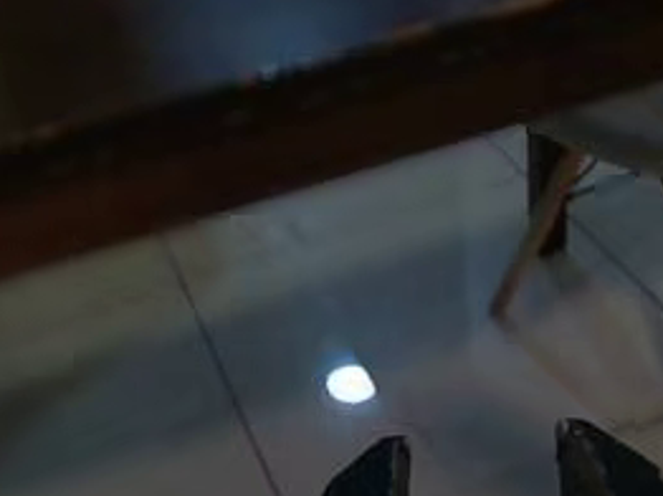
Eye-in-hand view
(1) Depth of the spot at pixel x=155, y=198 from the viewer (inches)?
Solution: ~16 in
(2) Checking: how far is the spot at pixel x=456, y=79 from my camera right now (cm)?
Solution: ~44 cm
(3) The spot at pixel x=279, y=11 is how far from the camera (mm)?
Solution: ~456 mm
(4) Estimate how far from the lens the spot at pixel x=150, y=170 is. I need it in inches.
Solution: ~16 in
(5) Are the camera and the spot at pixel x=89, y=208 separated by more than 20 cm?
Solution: yep
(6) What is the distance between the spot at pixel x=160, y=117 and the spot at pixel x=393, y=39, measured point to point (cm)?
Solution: ~10 cm
